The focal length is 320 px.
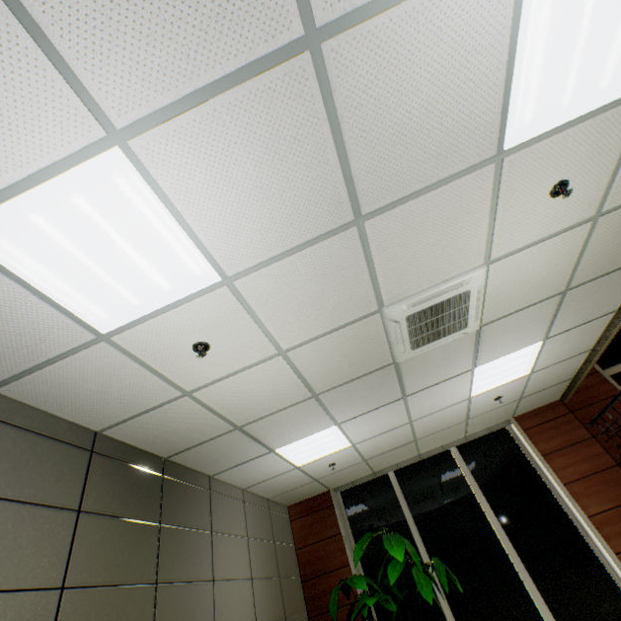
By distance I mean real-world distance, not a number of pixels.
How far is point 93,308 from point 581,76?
331 centimetres

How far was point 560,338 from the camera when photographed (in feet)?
14.1

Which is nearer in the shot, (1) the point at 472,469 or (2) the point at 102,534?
(2) the point at 102,534

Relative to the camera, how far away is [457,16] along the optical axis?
149 centimetres

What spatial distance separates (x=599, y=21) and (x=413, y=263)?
1602 millimetres

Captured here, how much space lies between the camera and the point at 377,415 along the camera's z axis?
4.55 meters

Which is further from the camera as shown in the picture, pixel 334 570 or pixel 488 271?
pixel 334 570

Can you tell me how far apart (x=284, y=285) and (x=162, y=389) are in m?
1.55

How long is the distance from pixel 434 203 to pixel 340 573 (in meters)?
6.63

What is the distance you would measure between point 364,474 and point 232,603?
133 inches

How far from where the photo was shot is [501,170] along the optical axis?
2.17 m

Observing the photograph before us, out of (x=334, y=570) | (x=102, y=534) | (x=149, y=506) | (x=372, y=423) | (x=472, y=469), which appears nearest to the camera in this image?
(x=102, y=534)

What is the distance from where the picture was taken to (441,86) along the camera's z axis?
1686mm

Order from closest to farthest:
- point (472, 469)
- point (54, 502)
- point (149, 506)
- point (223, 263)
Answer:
1. point (223, 263)
2. point (54, 502)
3. point (149, 506)
4. point (472, 469)

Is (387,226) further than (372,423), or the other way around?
(372,423)

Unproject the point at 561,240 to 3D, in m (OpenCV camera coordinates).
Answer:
(2.25, -0.63, 2.85)

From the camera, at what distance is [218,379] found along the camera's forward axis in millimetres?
3011

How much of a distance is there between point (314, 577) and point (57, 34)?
303 inches

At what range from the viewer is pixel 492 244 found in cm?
265

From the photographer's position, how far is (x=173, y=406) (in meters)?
3.10

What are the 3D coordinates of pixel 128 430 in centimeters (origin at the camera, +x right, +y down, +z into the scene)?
(-185, 123, 321)

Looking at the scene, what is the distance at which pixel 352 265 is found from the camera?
241 cm

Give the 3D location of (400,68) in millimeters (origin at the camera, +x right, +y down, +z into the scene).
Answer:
(448, -1207, 1579)
